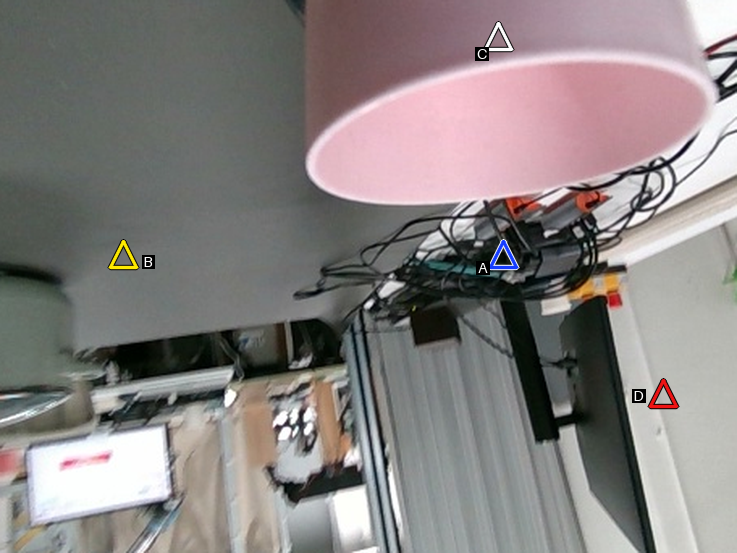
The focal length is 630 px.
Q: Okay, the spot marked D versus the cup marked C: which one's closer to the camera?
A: the cup marked C
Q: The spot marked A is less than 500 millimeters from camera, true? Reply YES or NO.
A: NO
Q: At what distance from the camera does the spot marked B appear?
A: 752 millimeters
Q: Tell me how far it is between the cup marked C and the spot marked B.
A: 729 millimeters
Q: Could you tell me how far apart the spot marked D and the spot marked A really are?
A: 1594 millimeters
